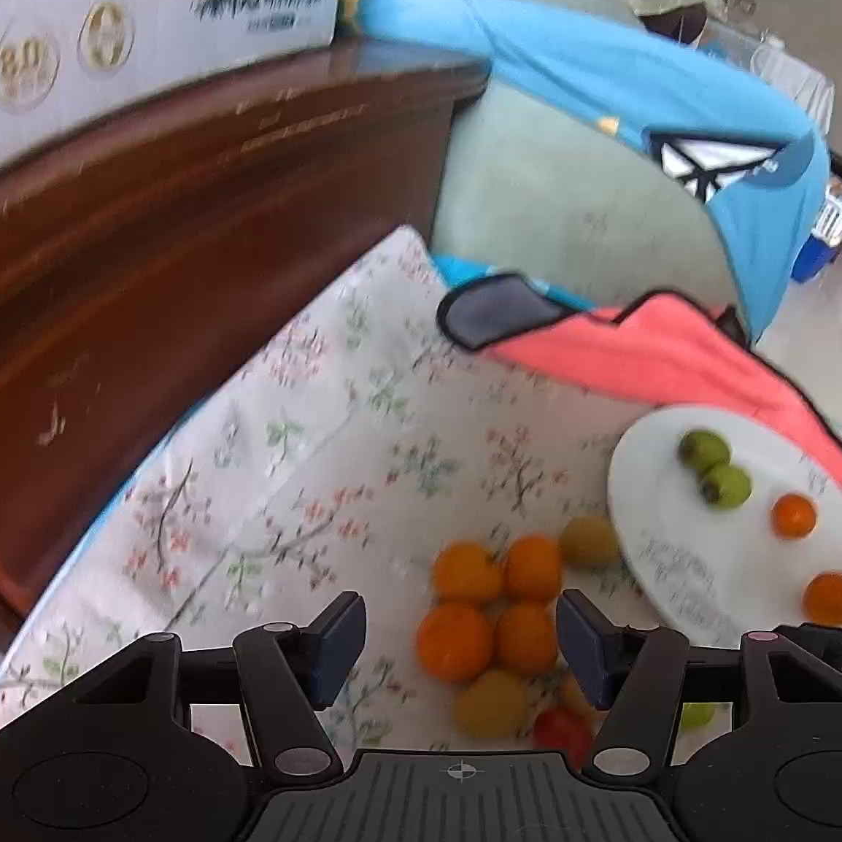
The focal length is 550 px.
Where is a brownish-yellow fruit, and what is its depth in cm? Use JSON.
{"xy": [590, 545], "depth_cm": 25.7}
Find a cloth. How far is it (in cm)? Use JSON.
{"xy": [602, 71], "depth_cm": 32.4}
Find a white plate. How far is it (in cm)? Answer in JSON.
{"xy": [719, 574], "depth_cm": 27.4}
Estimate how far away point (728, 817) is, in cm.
4.7
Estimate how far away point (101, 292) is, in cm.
16.7
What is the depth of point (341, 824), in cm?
4.9
